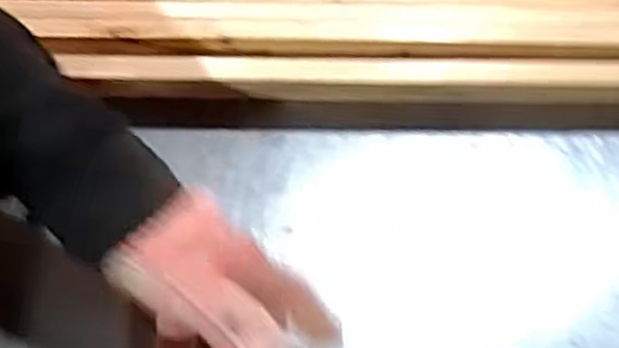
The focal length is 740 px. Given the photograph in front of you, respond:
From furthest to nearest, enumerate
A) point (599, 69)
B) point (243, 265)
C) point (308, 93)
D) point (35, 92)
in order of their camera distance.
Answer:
point (308, 93), point (599, 69), point (243, 265), point (35, 92)

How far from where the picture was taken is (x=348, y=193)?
0.521 metres

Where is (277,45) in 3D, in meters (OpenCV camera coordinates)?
(-0.021, -0.086, 0.490)

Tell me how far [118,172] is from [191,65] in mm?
161

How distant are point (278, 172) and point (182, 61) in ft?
0.342

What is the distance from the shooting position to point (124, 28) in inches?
19.25

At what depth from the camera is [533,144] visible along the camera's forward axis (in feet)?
1.724

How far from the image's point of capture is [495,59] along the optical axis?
1.597 ft

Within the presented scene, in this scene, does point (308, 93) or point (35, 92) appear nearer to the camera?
point (35, 92)

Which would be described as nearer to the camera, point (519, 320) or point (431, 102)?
point (519, 320)

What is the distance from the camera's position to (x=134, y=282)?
0.334 m

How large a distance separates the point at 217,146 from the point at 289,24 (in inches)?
3.96

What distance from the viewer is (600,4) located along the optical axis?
1.637ft

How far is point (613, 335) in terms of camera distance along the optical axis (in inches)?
19.14

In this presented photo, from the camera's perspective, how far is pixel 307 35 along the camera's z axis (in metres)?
0.492

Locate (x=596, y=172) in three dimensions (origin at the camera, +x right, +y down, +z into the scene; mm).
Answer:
(198, -1, 517)

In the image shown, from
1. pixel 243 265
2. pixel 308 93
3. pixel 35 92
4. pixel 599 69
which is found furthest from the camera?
pixel 308 93

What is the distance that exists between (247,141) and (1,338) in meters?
0.206

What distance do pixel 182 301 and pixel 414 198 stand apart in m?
0.235

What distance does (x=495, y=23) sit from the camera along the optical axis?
0.494 meters

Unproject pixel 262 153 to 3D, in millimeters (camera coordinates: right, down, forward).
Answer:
(-33, -15, 527)

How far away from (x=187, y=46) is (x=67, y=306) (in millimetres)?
186
